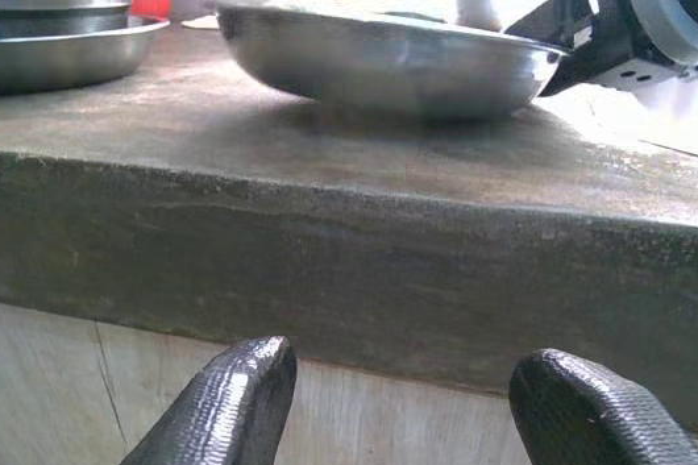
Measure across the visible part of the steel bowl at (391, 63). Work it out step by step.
Physical span ≈ 14.4 cm
Edges: (227, 45), (547, 81)
Span in the image = sqrt((547 - 227)^2 + (81 - 45)^2) = 322 px
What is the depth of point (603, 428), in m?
0.072
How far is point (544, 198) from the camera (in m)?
0.175
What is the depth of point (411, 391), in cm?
24.6
